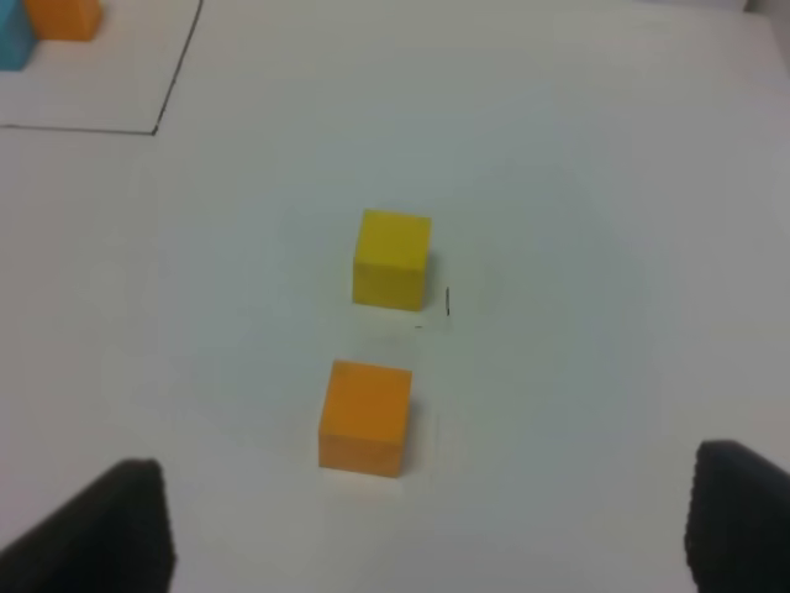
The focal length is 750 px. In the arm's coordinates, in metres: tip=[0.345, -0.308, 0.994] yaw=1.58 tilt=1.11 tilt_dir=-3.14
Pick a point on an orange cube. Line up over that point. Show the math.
Orange cube: pixel (365, 416)
Spot straight below the gripper: below the picture
Gap right in the picture ≈ -0.005 m
Gap up in the picture ≈ 0.139 m
Picture right, in the arm's axes = (cos(yaw), sin(yaw)) = (cos(1.58), sin(1.58)) = (-0.009, 1.000)
Picture up, in the arm's axes = (-sin(yaw), cos(yaw)) = (-1.000, -0.009)
Move = gap right · picture right + gap up · picture up = -0.005 · (-0.009, 1.000) + 0.139 · (-1.000, -0.009) = (-0.139, -0.006) m
New position = tip + move = (0.345, -0.308) + (-0.139, -0.006) = (0.206, -0.314) m
Distance to move = √((-0.139)² + (-0.006)²) = 0.139 m
Lined up before moving (within 0.02 m)? 0.139 ≥ 0.02, so no
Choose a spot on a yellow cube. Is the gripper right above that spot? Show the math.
Yellow cube: pixel (393, 257)
Spot straight below the gripper: below the picture
Gap right in the picture ≈ 0.009 m
Gap up in the picture ≈ 0.240 m
Picture right, in the arm's axes = (cos(yaw), sin(yaw)) = (cos(1.58), sin(1.58)) = (-0.009, 1.000)
Picture up, in the arm's axes = (-sin(yaw), cos(yaw)) = (-1.000, -0.009)
Move = gap right · picture right + gap up · picture up = 0.009 · (-0.009, 1.000) + 0.240 · (-1.000, -0.009) = (-0.240, 0.007) m
New position = tip + move = (0.345, -0.308) + (-0.240, 0.007) = (0.105, -0.301) m
Distance to move = √((-0.240)² + 0.007²) = 0.240 m
Lined up (within 0.02 m)? 0.240 ≥ 0.02, so no
